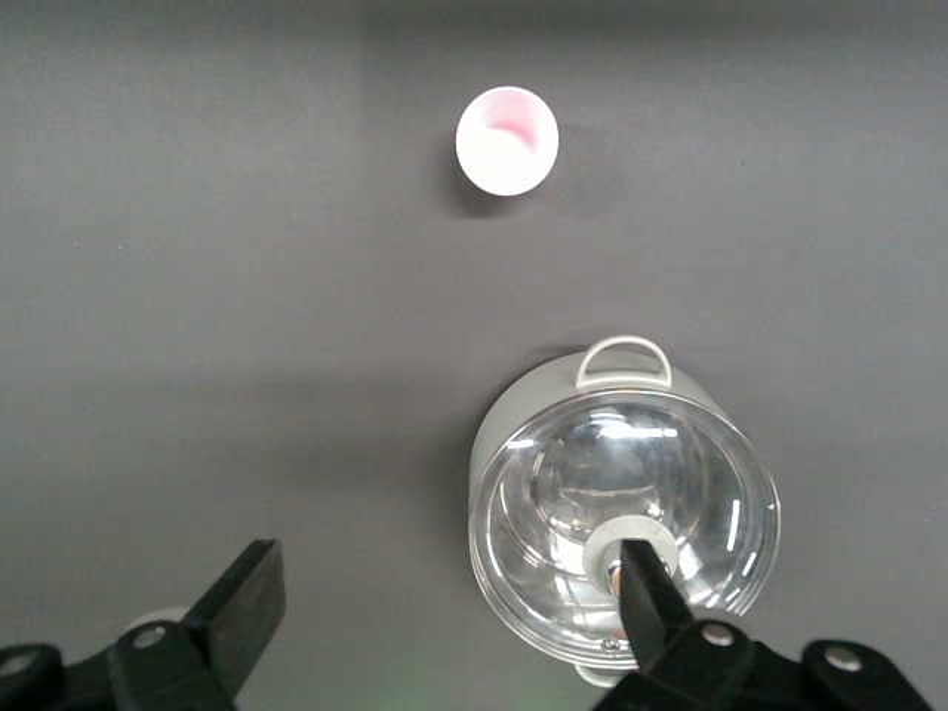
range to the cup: 49.3 centimeters.
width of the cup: 7.8 centimeters.
